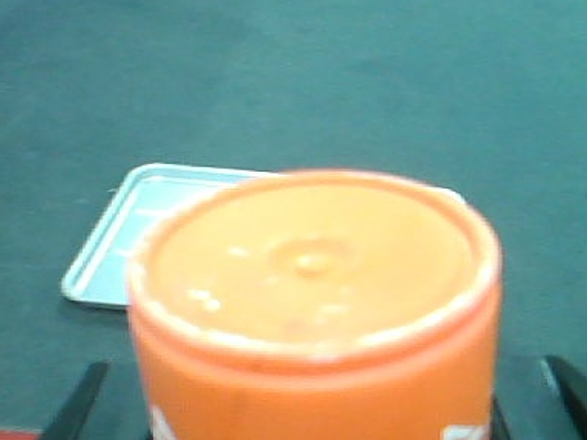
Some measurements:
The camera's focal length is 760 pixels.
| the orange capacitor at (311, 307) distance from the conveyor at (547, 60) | 27.0 inches. |
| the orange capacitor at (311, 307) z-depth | 3.1 inches. |
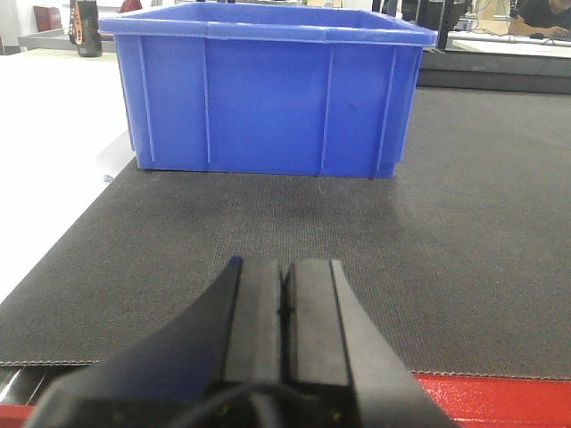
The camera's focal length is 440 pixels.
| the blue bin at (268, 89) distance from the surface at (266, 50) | 1.6 inches. |
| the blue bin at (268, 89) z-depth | 19.0 inches. |
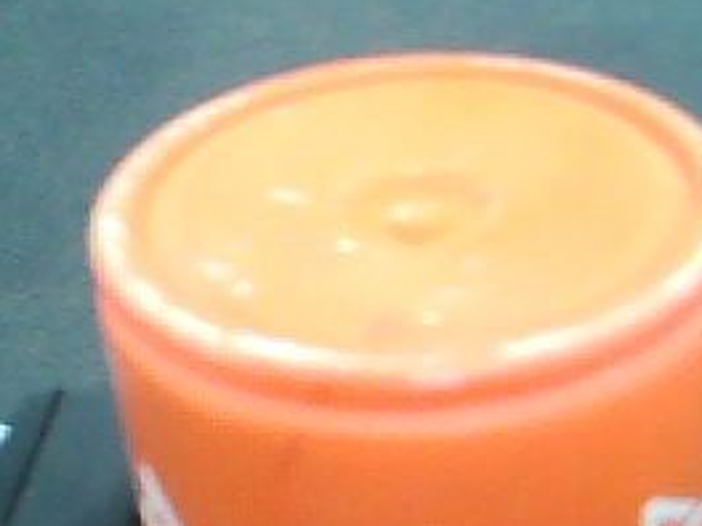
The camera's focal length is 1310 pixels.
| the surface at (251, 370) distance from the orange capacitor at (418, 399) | 0.4 inches. |
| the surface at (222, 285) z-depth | 3.2 inches. |
